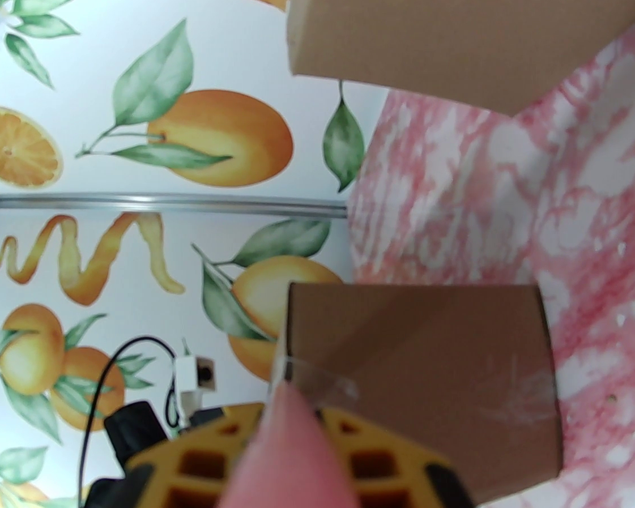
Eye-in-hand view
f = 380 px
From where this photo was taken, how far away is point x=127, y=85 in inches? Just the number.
20.2
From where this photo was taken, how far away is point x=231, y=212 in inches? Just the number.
33.0
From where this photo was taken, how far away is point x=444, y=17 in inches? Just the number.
5.6
